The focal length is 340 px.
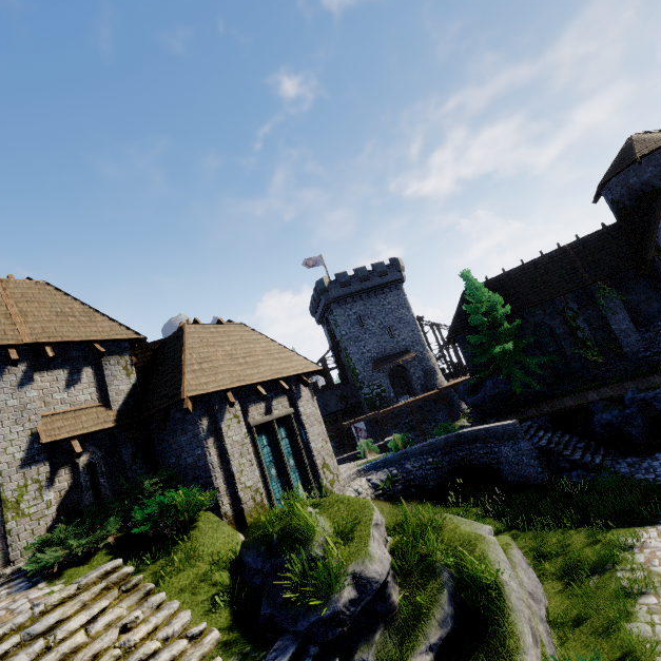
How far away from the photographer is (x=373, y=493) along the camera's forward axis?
16.8 m

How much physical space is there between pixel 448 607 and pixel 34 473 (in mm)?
10887

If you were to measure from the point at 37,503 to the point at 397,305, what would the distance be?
38299 mm

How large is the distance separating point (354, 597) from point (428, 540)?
2.25 metres

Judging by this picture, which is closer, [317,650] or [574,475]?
[317,650]

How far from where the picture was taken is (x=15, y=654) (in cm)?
550

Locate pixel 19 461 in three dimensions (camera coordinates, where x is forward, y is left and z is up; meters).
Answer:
(9.14, 8.50, -3.59)

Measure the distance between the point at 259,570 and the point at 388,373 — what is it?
33.9 m

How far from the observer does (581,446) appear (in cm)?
1531

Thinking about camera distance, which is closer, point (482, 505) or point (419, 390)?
point (482, 505)

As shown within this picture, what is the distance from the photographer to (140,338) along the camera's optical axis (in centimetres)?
1270

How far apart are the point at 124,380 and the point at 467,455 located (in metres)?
16.0

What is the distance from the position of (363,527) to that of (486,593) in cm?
250

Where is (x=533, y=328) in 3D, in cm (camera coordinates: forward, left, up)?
(2341, -1405, 12)

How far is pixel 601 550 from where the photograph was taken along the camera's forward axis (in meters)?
8.86

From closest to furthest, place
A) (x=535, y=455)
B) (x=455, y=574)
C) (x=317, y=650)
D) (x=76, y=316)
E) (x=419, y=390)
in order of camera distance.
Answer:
1. (x=317, y=650)
2. (x=455, y=574)
3. (x=76, y=316)
4. (x=535, y=455)
5. (x=419, y=390)

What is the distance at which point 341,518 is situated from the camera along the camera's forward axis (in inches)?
307

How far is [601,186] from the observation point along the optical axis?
22493mm

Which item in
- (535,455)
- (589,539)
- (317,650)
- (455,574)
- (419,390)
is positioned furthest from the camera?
(419,390)

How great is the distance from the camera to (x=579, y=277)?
21.9 m

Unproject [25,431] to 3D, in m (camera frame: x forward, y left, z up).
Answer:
(9.47, 8.63, -2.88)

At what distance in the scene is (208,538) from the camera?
8.97 metres

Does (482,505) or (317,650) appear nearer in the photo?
(317,650)
